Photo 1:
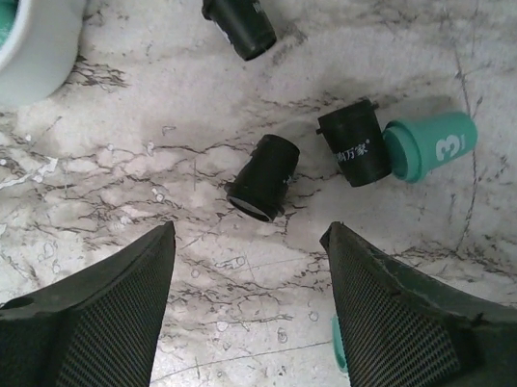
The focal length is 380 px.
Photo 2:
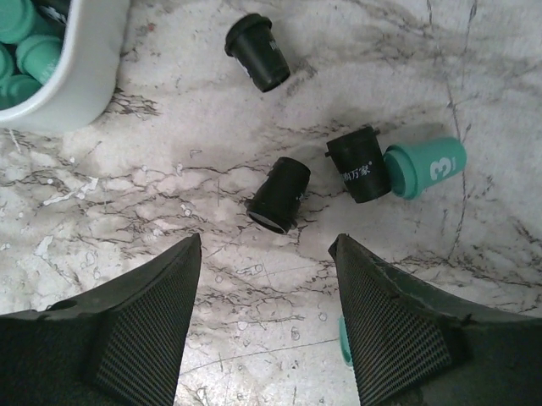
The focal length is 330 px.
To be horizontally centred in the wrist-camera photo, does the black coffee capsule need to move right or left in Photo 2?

Left.

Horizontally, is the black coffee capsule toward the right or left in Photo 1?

Right.

